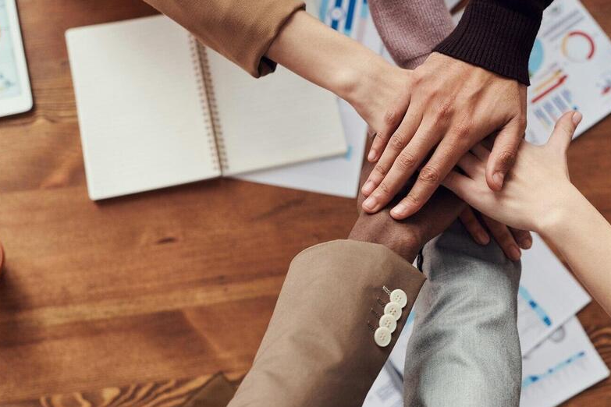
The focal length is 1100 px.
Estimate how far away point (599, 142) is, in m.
1.19
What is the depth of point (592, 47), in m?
1.21
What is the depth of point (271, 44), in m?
1.04
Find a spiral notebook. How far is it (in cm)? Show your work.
Position in the image: (186, 109)
Opposite edges: (74, 90), (343, 136)
Span in the image = √((343 − 74)² + (136 − 90)²) = 273 px
Actual span ≈ 29.1 cm
Depth = focal length × actual span ÷ span in the image = 1100 × 29.1 ÷ 273 = 117.3 cm
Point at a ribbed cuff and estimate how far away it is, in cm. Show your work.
Position in the image: (493, 40)
Opposite edges: (450, 33), (531, 46)
Span in the image = √((531 − 450)² + (46 − 33)²) = 82 px
Actual span ≈ 7.7 cm
Depth = focal length × actual span ÷ span in the image = 1100 × 7.7 ÷ 82 = 103.3 cm
